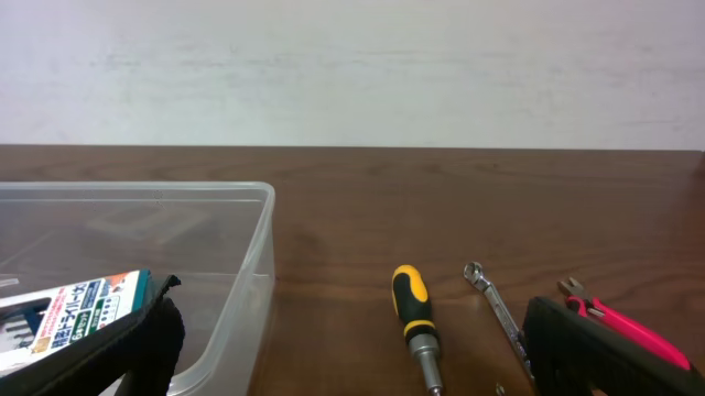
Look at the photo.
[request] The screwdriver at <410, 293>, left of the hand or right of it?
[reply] right
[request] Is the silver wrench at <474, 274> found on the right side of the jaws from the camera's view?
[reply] yes
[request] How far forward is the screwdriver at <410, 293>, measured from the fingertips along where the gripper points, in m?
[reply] 0.159
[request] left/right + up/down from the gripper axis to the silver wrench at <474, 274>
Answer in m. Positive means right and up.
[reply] 0.117, -0.137
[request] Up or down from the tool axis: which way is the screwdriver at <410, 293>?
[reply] down
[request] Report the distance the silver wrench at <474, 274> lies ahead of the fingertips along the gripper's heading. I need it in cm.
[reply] 20.7
